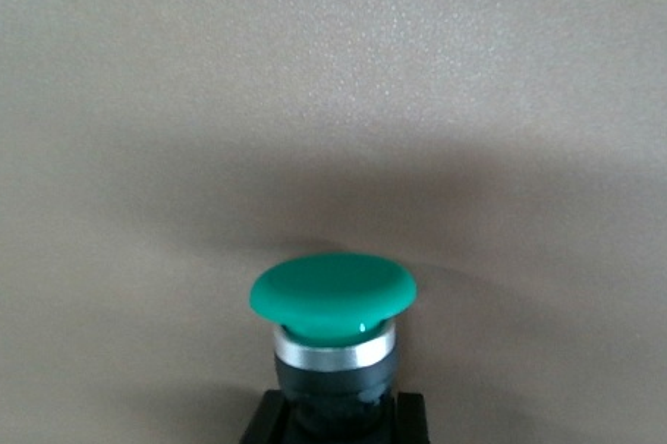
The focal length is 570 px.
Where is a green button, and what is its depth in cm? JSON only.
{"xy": [332, 299], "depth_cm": 12.4}
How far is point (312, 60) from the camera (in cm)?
14.9
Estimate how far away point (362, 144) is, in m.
0.15
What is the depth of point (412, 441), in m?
0.13
